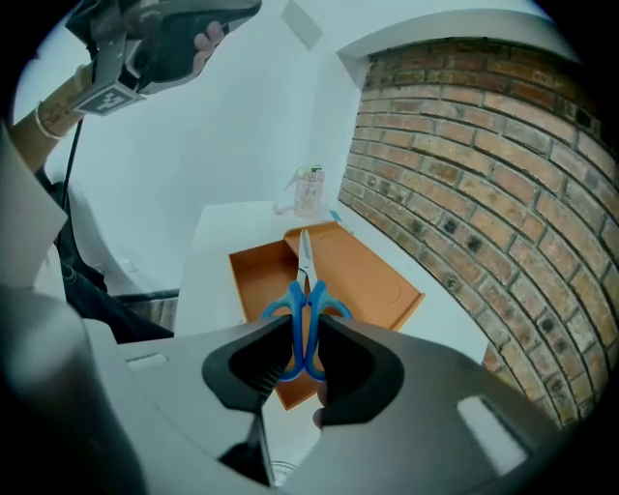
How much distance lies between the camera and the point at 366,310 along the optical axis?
0.183 meters

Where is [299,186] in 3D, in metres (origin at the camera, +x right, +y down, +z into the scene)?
(-0.033, -0.191, 0.455)

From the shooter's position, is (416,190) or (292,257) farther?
(416,190)

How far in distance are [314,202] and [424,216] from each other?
343 millimetres

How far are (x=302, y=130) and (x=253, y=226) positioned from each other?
45.5 cm

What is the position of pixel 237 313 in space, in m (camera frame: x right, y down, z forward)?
(-0.120, 0.115, 0.214)

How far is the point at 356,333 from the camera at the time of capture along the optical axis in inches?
2.89

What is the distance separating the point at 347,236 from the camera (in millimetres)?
312

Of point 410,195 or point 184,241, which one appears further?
point 184,241

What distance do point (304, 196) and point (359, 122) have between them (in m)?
0.435

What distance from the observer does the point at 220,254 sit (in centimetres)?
30.7

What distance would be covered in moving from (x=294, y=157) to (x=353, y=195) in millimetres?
313

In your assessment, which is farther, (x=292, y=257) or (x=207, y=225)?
(x=207, y=225)

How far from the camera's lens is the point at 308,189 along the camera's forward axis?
44.7cm

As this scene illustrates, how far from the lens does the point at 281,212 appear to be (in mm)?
506

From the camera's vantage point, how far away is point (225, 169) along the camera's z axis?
0.519 meters

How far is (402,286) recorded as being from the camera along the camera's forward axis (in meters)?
0.215
